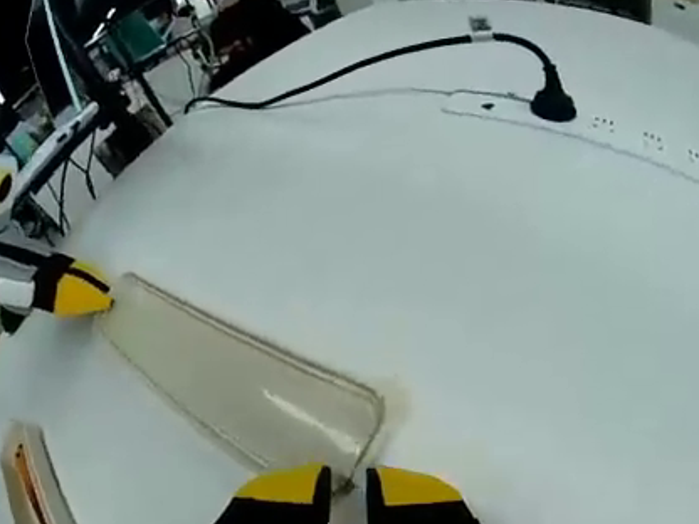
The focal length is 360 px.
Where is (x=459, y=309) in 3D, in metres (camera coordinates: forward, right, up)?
(0.152, 0.049, -0.021)

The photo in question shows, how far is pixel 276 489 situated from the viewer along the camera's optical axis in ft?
0.258

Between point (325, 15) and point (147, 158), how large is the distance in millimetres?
3086

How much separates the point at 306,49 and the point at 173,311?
551 millimetres

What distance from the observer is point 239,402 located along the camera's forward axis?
0.154 m

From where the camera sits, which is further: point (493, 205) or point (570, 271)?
point (493, 205)

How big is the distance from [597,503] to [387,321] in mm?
121

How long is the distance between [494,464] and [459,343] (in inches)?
2.10

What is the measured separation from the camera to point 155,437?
6.05 inches

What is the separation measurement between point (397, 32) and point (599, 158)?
0.433m

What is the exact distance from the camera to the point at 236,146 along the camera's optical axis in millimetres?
344

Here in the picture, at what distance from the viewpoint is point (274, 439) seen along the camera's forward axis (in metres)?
0.137

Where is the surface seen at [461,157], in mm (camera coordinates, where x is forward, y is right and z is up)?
(222, 74, 72)

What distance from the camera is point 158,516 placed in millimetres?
123

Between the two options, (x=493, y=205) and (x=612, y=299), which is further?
(x=493, y=205)

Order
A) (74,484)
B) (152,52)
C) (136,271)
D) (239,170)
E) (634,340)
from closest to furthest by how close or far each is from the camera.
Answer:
(634,340) < (74,484) < (136,271) < (239,170) < (152,52)

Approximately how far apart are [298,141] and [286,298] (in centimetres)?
17.1

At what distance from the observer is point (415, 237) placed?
7.38 inches

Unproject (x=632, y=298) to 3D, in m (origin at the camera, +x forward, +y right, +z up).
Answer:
(0.126, 0.132, -0.012)

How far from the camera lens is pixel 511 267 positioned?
157 mm

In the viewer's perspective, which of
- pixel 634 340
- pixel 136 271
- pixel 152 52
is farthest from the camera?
pixel 152 52

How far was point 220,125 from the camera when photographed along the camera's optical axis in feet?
1.358

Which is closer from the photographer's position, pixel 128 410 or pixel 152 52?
pixel 128 410
